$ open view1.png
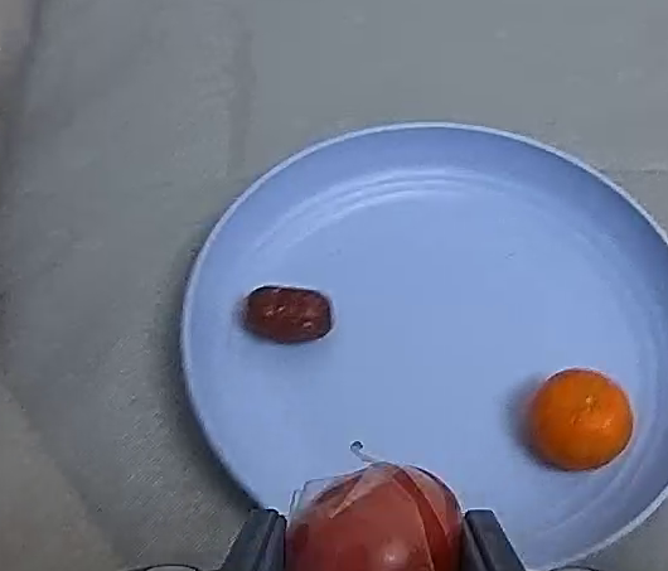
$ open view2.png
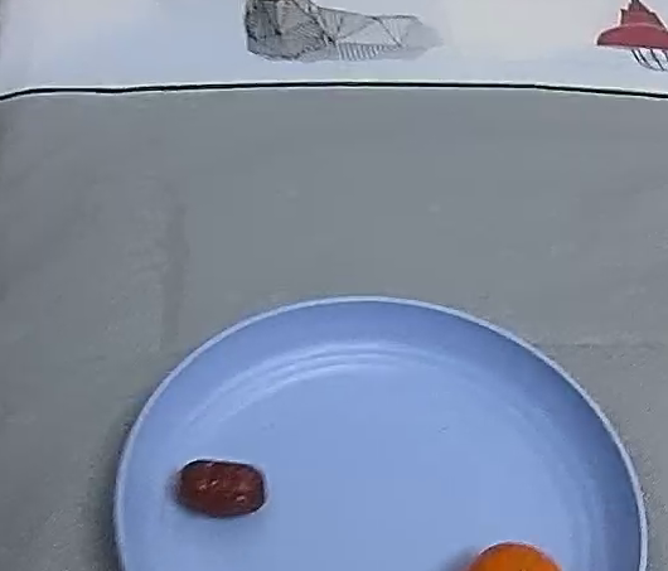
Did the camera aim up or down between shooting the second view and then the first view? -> down
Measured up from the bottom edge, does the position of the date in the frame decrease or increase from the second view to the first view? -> increase
